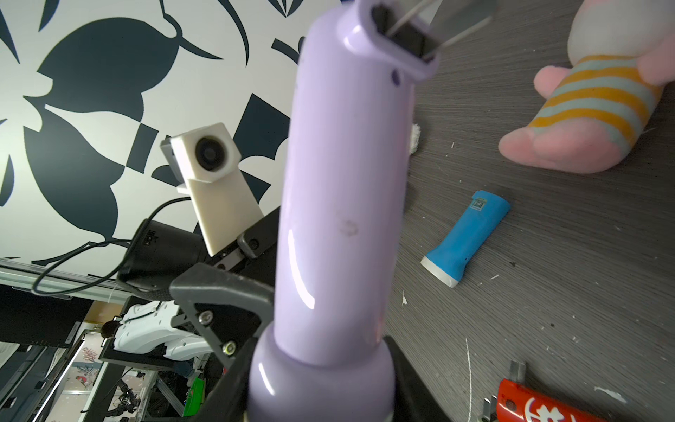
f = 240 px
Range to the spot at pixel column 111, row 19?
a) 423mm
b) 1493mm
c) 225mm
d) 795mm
a
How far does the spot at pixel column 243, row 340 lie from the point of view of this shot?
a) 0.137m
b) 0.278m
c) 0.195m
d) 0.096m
a
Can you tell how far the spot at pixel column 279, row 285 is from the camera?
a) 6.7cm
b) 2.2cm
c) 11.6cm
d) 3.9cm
a
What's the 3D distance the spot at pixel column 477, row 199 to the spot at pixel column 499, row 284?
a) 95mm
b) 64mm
a
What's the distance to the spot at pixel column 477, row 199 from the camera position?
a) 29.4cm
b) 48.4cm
a
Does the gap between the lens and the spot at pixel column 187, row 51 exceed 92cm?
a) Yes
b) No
b
